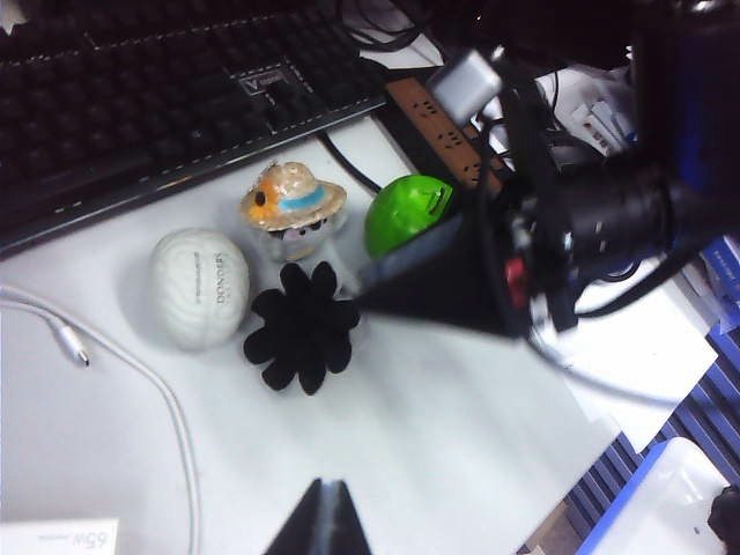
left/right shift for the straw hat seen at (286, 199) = 56 mm to the left.
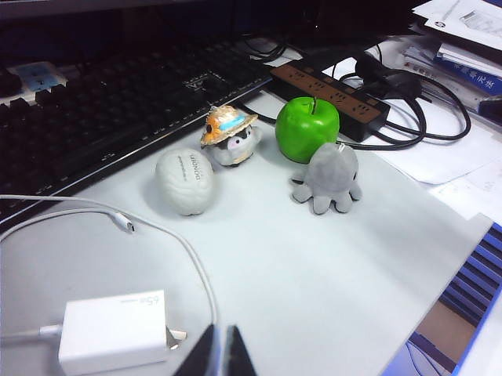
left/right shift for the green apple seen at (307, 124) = 65 mm to the right.
